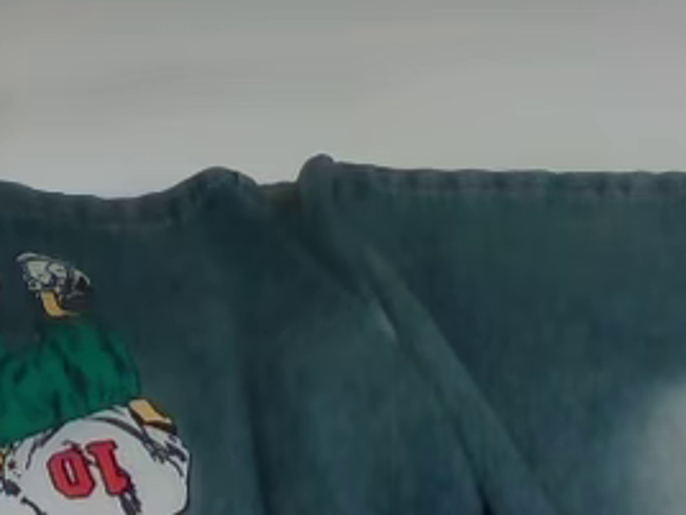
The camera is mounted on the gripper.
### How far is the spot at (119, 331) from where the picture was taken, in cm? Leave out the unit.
48.4

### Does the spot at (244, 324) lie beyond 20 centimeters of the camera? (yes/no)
Yes.

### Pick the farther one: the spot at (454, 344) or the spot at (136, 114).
spot at (136, 114)

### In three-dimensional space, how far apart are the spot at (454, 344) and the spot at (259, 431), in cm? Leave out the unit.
7.4

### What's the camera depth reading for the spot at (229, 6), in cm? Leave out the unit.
71.7

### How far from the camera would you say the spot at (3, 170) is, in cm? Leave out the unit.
57.6

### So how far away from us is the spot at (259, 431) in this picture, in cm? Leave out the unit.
44.5

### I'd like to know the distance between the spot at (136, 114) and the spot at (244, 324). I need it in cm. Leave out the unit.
16.1

